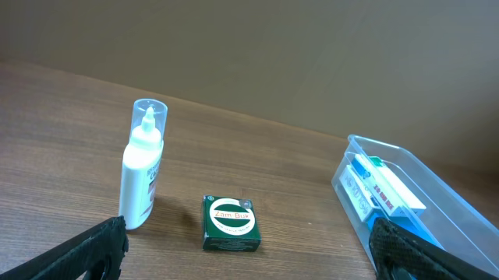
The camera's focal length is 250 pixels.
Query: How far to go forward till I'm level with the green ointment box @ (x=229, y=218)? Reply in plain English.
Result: Only counting the approach direction, the green ointment box is forward of the fingertip plane by 0.154 m.
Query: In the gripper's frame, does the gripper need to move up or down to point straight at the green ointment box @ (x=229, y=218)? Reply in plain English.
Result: For pointing at the green ointment box @ (x=229, y=218), the required vertical shift in the end effector's frame is down.
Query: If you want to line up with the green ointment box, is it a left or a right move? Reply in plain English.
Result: To reach the green ointment box, the hand has to go left.
